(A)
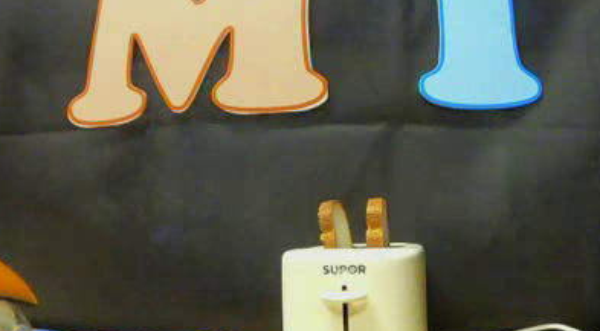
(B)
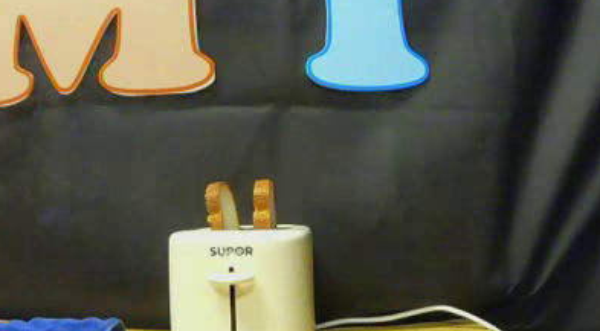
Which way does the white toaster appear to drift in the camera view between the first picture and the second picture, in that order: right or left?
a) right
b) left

b

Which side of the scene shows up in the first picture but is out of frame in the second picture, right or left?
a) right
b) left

b

